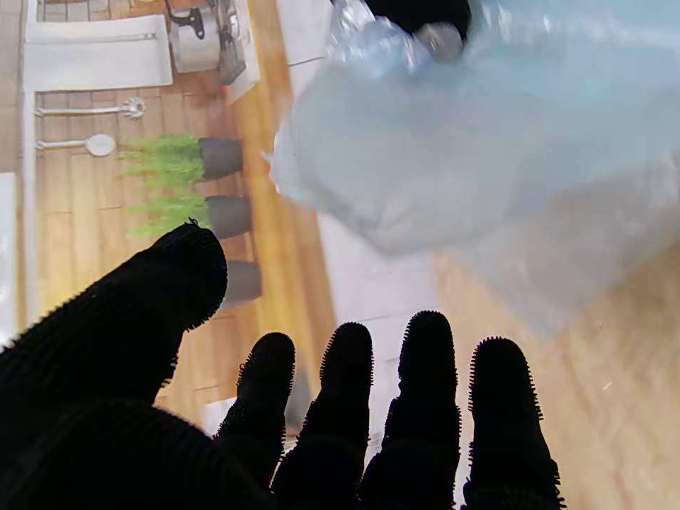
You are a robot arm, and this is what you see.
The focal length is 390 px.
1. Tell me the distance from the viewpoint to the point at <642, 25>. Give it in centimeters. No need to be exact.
16 centimeters or so.
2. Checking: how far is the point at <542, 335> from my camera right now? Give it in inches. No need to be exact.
I'd estimate 10 inches.
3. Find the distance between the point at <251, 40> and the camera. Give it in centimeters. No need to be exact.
About 53 centimeters from the camera.
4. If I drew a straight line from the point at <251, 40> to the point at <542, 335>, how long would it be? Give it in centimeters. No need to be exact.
Approximately 50 centimeters.
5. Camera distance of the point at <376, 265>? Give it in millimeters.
Its depth is about 476 millimeters.
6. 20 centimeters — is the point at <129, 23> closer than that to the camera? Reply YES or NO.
NO
